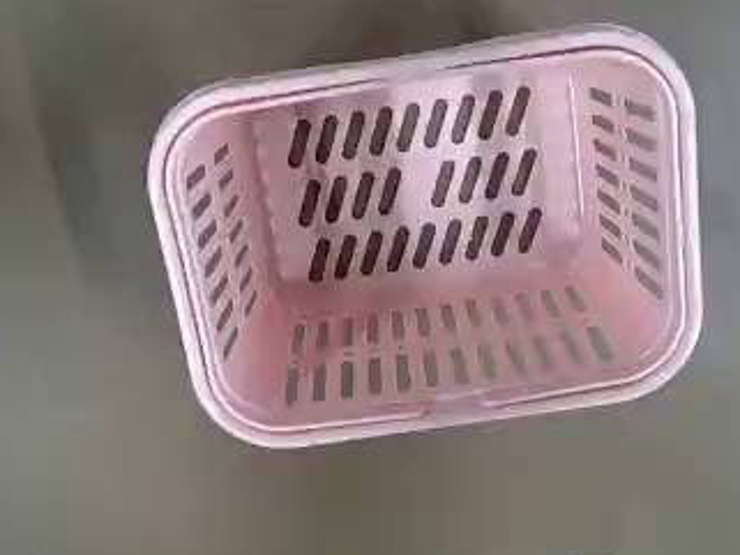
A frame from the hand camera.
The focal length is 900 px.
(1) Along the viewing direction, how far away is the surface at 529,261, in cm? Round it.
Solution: Approx. 62 cm
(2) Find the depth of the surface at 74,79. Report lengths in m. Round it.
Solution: Approx. 0.58 m
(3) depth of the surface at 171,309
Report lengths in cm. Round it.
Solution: Approx. 63 cm
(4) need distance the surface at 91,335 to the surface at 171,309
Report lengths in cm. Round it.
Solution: Approx. 6 cm
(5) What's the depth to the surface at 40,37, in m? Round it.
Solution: Approx. 0.57 m
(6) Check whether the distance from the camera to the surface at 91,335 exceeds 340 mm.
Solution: Yep
